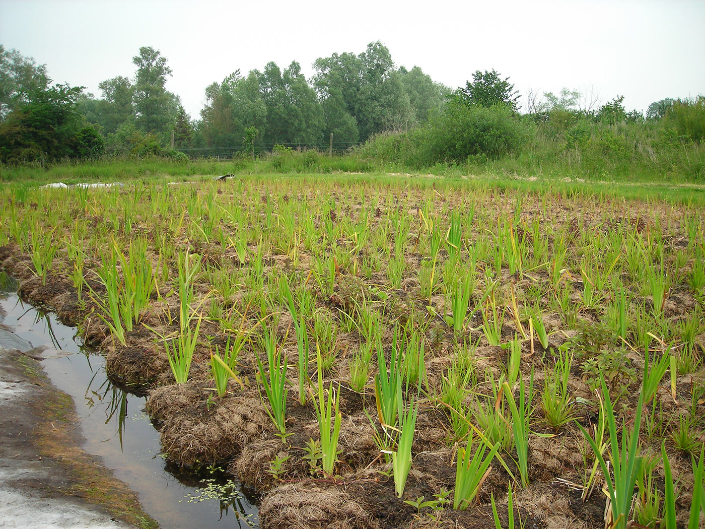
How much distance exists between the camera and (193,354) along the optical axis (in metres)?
2.75

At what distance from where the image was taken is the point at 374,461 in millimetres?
1866

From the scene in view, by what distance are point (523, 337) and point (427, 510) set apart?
140cm

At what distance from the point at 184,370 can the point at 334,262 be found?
1369mm

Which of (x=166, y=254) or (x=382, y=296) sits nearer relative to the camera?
(x=382, y=296)

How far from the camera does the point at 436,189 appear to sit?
25.8ft

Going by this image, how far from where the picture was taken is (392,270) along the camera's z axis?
11.6 feet

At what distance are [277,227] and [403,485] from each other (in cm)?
357

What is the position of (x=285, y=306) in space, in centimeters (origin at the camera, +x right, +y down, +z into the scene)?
(-44, 27, 314)

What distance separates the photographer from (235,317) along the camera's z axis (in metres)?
3.04

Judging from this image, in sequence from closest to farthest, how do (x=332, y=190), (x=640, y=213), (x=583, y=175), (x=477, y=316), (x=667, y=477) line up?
(x=667, y=477), (x=477, y=316), (x=640, y=213), (x=332, y=190), (x=583, y=175)

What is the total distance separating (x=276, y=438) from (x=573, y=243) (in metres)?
3.55

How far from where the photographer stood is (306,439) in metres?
1.99

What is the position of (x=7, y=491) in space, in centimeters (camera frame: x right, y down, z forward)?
(-114, 75, 159)

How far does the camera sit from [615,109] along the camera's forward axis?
1661 cm

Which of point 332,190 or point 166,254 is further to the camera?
point 332,190

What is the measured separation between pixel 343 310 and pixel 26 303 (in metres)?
2.70

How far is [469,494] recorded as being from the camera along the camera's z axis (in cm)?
157

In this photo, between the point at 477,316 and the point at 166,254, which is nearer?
the point at 477,316

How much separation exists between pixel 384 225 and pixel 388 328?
2.43 meters

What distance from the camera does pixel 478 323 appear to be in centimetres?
303

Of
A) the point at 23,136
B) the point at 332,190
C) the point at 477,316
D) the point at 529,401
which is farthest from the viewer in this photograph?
the point at 23,136

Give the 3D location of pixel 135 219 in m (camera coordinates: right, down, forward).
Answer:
(-2.41, -0.49, 5.34)
